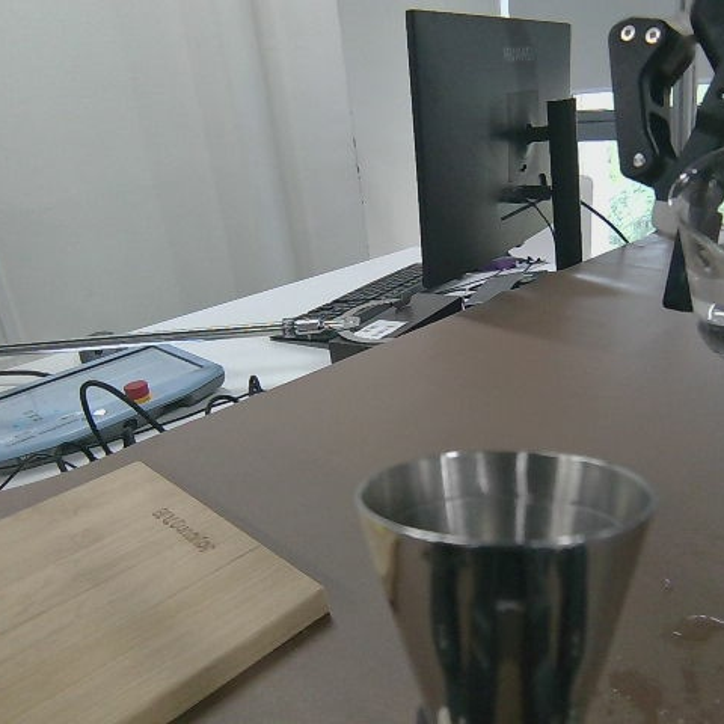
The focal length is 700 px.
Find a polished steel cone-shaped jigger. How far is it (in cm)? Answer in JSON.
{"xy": [504, 551], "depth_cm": 11.8}
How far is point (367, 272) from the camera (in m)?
1.575
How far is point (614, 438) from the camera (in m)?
0.547
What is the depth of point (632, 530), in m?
0.135
